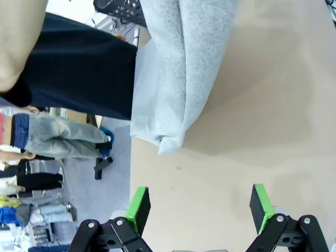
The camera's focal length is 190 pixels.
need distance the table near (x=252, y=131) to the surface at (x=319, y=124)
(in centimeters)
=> 14.4
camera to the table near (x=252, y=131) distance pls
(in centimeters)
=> 36.6
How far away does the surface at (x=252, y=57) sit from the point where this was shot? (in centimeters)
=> 36.9
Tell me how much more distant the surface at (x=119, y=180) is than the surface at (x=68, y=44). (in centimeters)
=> 154.0
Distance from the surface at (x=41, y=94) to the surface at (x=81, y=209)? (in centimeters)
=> 276.0
